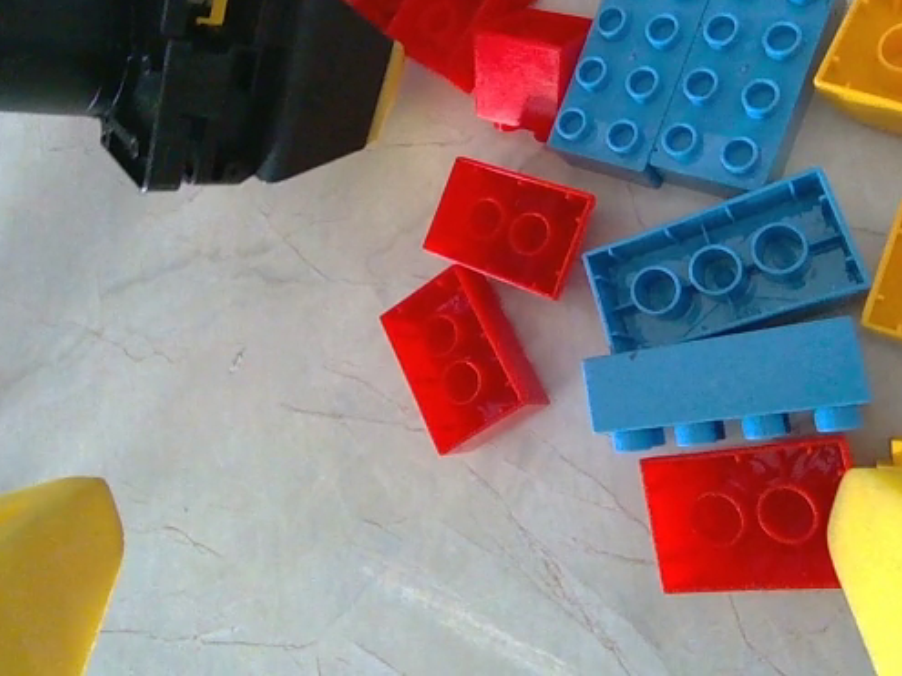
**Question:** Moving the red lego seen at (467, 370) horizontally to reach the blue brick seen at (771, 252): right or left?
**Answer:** Right

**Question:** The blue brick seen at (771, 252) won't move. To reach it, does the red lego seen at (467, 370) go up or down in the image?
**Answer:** Up

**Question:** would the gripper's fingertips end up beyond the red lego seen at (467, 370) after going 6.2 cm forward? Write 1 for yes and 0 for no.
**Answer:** 0

